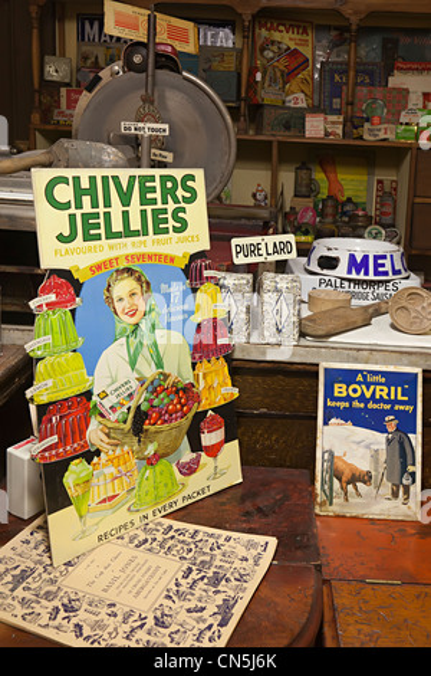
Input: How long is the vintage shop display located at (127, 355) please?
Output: 0.5 m
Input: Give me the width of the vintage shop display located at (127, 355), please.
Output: 0.3 m
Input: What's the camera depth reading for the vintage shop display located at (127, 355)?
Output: 1.5 m
